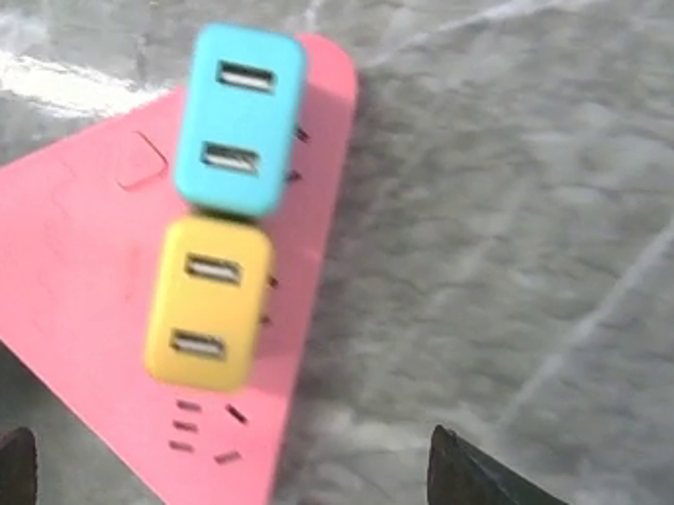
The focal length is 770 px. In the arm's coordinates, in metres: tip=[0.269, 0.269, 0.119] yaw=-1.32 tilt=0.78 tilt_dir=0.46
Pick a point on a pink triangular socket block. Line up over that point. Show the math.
Pink triangular socket block: pixel (81, 302)
Going straight down, the gripper lands at: (297, 384)
Error right in the picture ≈ -0.061 m
Error up in the picture ≈ 0.025 m
Picture right, in the arm's axes = (cos(yaw), sin(yaw)) = (cos(-1.32), sin(-1.32)) = (0.248, -0.969)
Picture up, in the arm's axes = (-sin(yaw), cos(yaw)) = (0.969, 0.248)
Move = error right × picture right + error up × picture up = -0.061 × (0.248, -0.969) + 0.025 × (0.969, 0.248) = (0.009, 0.065) m
Goal = tip + move = (0.269, 0.269) + (0.009, 0.065) = (0.278, 0.334) m
Length of the move = √(0.009² + 0.065²) = 0.066 m
Already lined up (within 0.02 m)? 0.066 ≥ 0.02, so no
